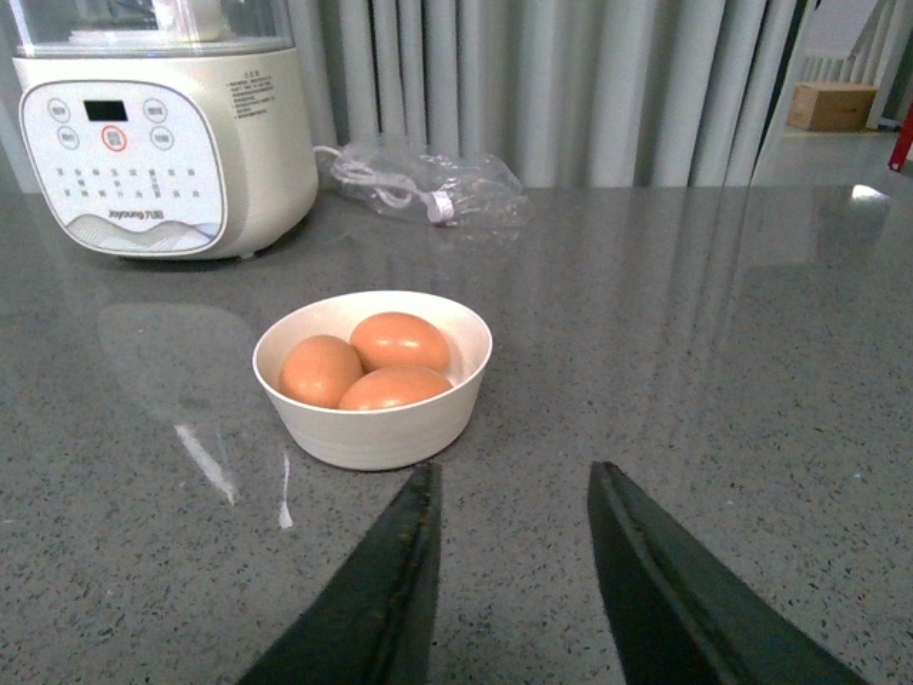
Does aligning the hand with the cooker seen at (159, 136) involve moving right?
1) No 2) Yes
1) No
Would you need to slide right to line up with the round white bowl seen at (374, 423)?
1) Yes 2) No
2) No
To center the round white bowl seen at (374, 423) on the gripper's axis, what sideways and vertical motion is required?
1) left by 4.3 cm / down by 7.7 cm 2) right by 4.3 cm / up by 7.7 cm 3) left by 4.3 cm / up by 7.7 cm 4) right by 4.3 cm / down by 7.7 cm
1) left by 4.3 cm / down by 7.7 cm
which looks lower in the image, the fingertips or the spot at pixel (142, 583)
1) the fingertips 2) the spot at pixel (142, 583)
2) the spot at pixel (142, 583)
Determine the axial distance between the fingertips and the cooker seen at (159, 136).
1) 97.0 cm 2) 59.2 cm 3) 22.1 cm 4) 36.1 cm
4) 36.1 cm
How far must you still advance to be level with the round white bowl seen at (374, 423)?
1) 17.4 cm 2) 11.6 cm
2) 11.6 cm
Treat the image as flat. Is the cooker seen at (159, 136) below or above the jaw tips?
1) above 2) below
1) above
